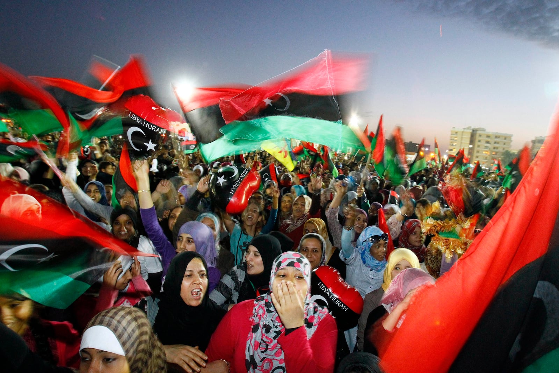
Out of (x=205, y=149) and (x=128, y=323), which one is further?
(x=205, y=149)

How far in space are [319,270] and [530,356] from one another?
1.73 meters

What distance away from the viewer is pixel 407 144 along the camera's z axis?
52375mm

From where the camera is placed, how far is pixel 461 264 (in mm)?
1405

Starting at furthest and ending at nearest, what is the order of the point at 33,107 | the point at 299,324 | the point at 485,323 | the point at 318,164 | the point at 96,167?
the point at 318,164, the point at 96,167, the point at 33,107, the point at 299,324, the point at 485,323

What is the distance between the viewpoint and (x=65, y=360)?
208 centimetres

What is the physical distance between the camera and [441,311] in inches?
54.8

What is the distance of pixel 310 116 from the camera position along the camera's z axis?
3648 millimetres

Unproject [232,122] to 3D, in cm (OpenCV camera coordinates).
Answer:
(-55, -75, 395)

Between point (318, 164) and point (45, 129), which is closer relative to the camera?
point (45, 129)

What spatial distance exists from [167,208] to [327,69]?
309 centimetres

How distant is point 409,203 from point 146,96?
4488 millimetres

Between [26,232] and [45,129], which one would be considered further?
[45,129]

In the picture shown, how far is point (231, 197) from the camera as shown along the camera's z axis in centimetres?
458

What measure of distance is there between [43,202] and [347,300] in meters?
2.54

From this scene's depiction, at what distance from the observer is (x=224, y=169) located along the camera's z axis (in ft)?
15.9

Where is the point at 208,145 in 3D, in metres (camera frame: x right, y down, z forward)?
(-0.95, -0.54, 4.48)

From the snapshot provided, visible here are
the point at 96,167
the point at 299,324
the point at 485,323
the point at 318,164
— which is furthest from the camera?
the point at 318,164

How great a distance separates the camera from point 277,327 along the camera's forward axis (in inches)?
84.1

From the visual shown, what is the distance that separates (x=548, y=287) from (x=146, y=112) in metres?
3.78

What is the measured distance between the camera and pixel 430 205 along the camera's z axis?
15.8 ft

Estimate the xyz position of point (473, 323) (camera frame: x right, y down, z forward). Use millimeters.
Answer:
(794, 562, 1370)

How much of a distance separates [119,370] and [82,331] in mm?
826
